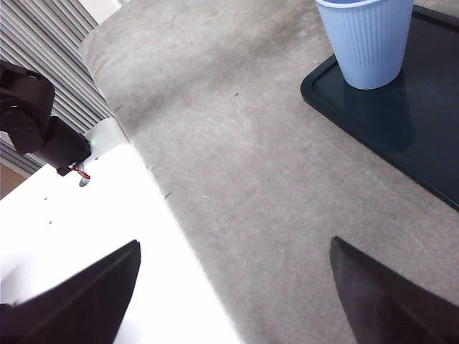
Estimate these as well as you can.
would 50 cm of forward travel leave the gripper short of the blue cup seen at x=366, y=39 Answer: No.
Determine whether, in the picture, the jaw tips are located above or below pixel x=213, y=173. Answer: Below.
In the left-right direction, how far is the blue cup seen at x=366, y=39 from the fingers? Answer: 11.1 cm to the right.
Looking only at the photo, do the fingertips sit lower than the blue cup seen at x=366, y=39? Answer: Yes.
